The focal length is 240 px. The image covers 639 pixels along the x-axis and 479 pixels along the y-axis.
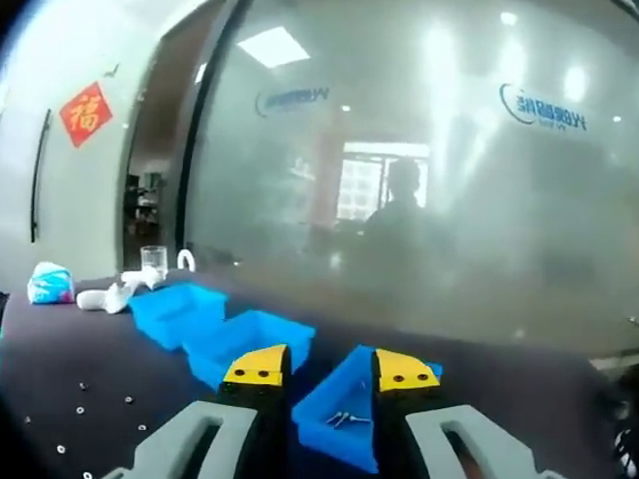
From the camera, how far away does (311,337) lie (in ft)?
1.09

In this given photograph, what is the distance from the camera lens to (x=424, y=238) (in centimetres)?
45.3

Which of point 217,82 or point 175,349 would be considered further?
point 217,82

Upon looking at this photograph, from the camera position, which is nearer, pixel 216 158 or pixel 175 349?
pixel 175 349

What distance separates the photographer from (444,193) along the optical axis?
42.7cm

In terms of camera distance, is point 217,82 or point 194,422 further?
point 217,82

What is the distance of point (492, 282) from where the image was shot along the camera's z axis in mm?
393

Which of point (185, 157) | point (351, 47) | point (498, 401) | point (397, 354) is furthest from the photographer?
point (185, 157)

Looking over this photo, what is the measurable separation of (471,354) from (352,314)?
0.28m

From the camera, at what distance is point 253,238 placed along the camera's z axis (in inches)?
25.67

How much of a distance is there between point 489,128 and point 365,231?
1.161 ft

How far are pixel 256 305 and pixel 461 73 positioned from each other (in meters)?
0.70

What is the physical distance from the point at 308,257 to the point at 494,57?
2.217 ft

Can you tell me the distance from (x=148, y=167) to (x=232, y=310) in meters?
1.54

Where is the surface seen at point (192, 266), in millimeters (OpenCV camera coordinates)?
(-422, 91, 724)

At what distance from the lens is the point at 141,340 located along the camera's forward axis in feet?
0.96

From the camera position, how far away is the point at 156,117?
1051 millimetres

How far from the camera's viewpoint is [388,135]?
0.47 m

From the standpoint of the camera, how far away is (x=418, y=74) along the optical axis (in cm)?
41.6

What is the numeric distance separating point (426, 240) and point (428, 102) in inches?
11.74

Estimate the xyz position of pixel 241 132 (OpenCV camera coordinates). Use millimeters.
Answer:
(-237, -319, 651)

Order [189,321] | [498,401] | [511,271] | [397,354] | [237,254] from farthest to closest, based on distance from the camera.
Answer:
[237,254] → [511,271] → [189,321] → [498,401] → [397,354]

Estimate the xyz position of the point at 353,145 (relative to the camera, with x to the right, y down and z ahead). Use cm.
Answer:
(7.3, -20.6, 50.2)
